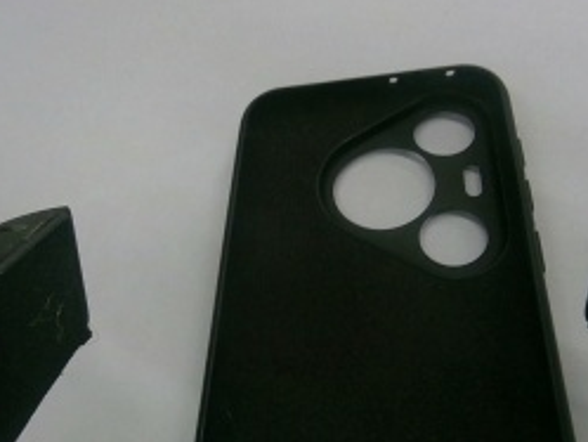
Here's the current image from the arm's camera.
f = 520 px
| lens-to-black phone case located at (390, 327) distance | 5 inches |
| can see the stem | 0 |
